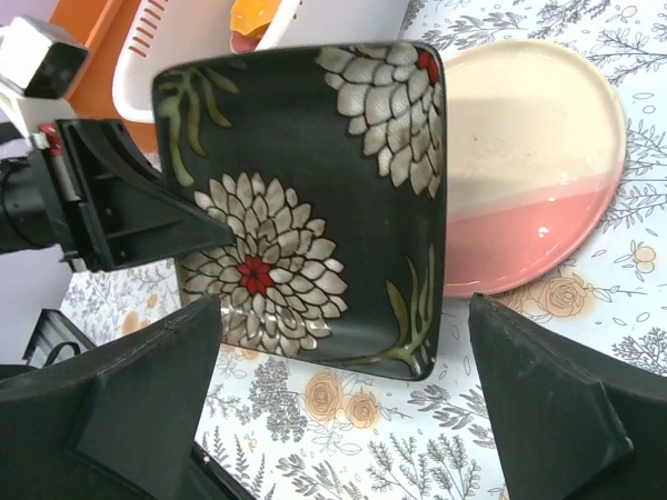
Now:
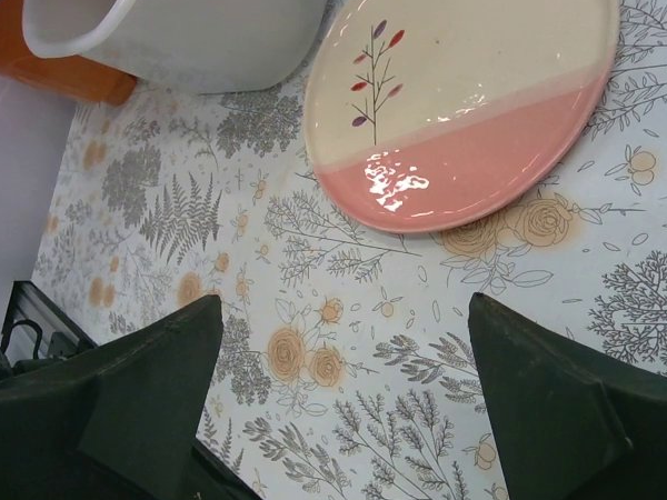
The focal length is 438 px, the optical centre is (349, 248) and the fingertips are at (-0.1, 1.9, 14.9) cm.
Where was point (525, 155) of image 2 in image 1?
[549, 240]
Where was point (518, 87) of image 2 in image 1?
[544, 184]
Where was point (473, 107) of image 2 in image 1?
[505, 196]
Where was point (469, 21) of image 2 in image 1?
[503, 126]
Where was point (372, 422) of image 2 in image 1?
[405, 463]
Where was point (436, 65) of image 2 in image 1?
[474, 158]
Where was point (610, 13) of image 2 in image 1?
[619, 135]
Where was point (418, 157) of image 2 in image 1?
[455, 233]
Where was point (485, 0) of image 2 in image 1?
[517, 111]
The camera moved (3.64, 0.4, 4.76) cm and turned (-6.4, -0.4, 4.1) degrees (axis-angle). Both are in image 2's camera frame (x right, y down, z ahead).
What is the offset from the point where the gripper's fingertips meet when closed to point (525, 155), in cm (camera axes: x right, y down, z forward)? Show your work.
Match in image 1: (549, 240)
Lens distortion: small
Without the rotation = (549, 240) rotated by (6.4, 0.4, -4.1) degrees = (552, 176)
Parallax in x = 552 - 525 = 27 px
Pixels from centre = 552 - 349 = 203 px
Depth = (focal length · move right - pixels from centre · move ahead) / parallax = (438 · 3.64 - 203 · 4.76) / 27 = (1594.32 - 966.28) / 27 = 628.04 / 27 = 23.3 cm
Right of the camera = (x - centre x) · depth / focal length = (525 - 349) · 23.3 / 438 = 9.4 cm
Down from the camera = (y - centre y) · depth / focal length = (155 - 248) · 23.3 / 438 = -4.9 cm
Offset = (right, down, depth) - fingertips = (9.4, -4.9, 23.3) - (-0.1, 1.9, 14.9) = (9.5, -6.8, 8.4) cm
Between the fingers? no
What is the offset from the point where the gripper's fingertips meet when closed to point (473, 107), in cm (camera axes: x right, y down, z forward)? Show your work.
Match in image 1: (505, 196)
Lens distortion: small
Without the rotation = (505, 196) rotated by (6.4, 0.4, -4.1) degrees = (506, 134)
Parallax in x = 506 - 473 = 33 px
Pixels from centre = 506 - 349 = 157 px
Depth = (focal length · move right - pixels from centre · move ahead) / parallax = (438 · 3.64 - 157 · 4.76) / 33 = (1594.32 - 747.32) / 33 = 847 / 33 = 25.7 cm
Right of the camera = (x - centre x) · depth / focal length = (473 - 349) · 25.7 / 438 = 7.3 cm
Down from the camera = (y - centre y) · depth / focal length = (107 - 248) · 25.7 / 438 = -8.3 cm
Offset = (right, down, depth) - fingertips = (7.3, -8.3, 25.7) - (-0.1, 1.9, 14.9) = (7.4, -10.2, 10.8) cm
Between the fingers? no
